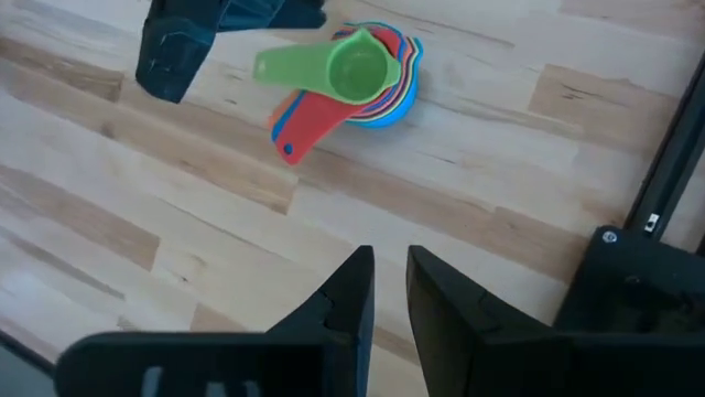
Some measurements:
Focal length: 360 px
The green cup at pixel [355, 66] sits 28.9 cm from the camera.
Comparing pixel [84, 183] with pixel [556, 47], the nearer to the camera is pixel [556, 47].
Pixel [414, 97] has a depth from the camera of 31.5 cm.
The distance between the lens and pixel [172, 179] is 42.0 cm.
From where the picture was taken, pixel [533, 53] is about 31.7 cm away.
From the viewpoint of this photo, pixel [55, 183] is 46.8 cm away.
